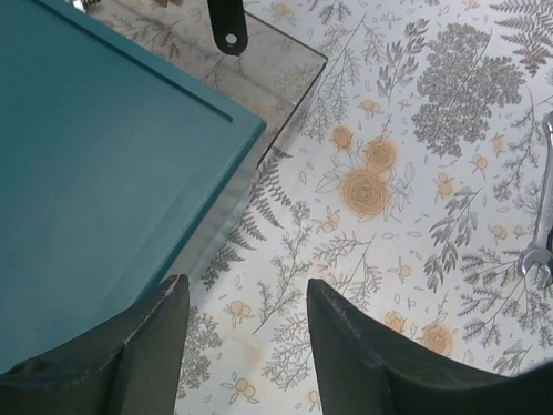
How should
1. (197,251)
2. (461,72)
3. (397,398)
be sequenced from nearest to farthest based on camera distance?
(397,398) → (197,251) → (461,72)

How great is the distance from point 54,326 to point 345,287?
0.803 ft

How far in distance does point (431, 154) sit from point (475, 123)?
0.060 m

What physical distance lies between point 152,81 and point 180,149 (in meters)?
0.040

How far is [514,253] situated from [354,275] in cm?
15.3

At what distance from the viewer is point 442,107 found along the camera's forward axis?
0.436 meters

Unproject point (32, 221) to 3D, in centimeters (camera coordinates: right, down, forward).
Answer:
(-11.2, 0.6, 19.2)

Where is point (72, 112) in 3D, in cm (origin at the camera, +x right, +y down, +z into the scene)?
(-10.0, -4.7, 21.0)

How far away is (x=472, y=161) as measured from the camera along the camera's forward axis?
0.424 meters

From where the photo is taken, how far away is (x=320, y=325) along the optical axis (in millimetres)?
122

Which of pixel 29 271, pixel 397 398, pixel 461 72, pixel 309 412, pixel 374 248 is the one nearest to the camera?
pixel 397 398

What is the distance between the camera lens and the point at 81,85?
0.215m

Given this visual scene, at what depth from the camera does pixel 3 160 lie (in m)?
0.199

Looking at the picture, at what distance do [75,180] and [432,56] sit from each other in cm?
38.1

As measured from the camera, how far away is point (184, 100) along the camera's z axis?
220mm

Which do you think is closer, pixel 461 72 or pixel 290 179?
pixel 290 179

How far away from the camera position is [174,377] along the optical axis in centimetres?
12.2

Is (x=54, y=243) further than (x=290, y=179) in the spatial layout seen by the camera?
No

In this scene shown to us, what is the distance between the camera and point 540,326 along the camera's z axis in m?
0.384

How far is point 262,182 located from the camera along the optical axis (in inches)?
15.21

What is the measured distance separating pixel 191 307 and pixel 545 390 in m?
0.329

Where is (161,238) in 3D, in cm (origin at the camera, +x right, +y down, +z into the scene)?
(-5.3, 1.4, 19.7)

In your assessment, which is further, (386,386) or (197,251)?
(197,251)
